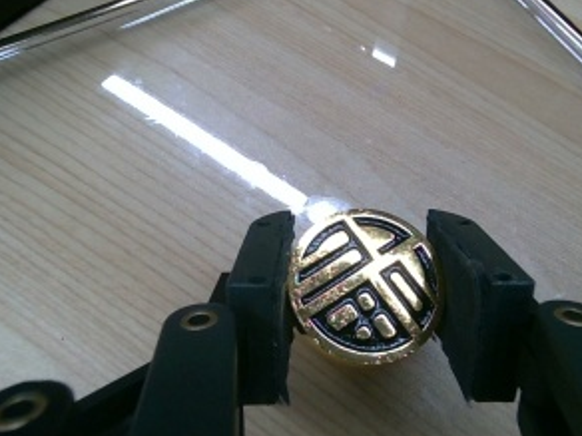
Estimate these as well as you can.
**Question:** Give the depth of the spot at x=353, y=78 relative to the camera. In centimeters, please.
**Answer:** 14.7 centimeters or so.

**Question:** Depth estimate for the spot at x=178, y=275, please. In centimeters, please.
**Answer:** Close to 12.3 centimeters.

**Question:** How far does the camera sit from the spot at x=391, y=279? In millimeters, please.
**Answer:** It's about 76 millimeters away.

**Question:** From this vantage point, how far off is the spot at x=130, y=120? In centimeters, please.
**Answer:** Looks like 14.1 centimeters.

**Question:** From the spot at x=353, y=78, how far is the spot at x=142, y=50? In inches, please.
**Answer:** About 2.9 inches.

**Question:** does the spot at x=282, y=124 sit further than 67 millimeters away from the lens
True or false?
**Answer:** True.

